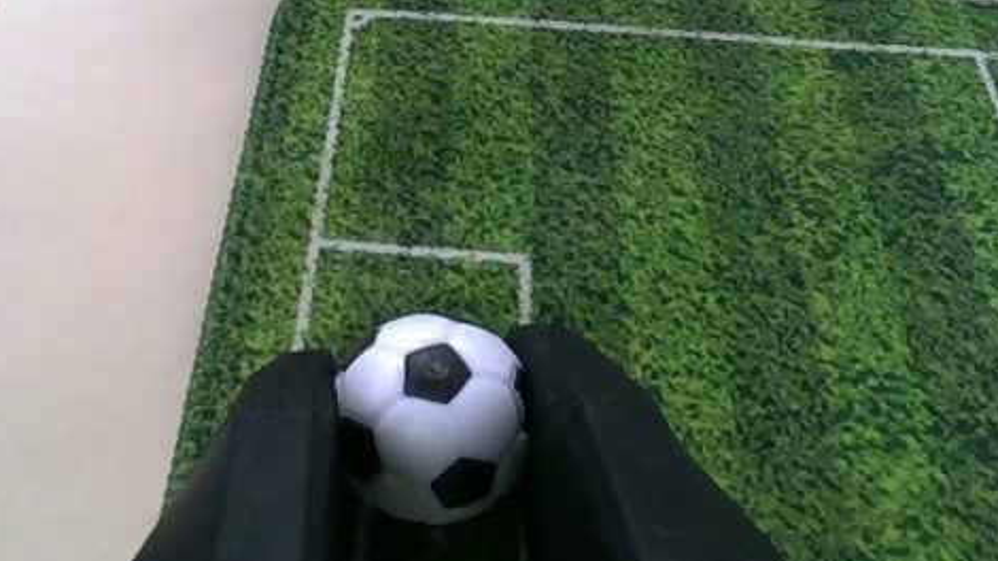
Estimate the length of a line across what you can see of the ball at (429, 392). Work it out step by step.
Real size ≈ 2.1 cm
Opposite edges: (425, 314), (437, 524)
Size in the image = √((437 - 425)² + (524 - 314)²) = 210 px
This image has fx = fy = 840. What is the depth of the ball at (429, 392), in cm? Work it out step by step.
Depth = focal length · real size / size in the image = 840 · 2.1 / 210 = 8.4 cm
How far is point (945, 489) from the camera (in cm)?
9.7
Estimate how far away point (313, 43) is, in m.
0.134
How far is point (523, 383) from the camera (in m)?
0.086
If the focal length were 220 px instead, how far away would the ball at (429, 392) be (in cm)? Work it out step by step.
Depth = focal length · real size / size in the image = 220 · 2.1 / 210 = 2.2 cm
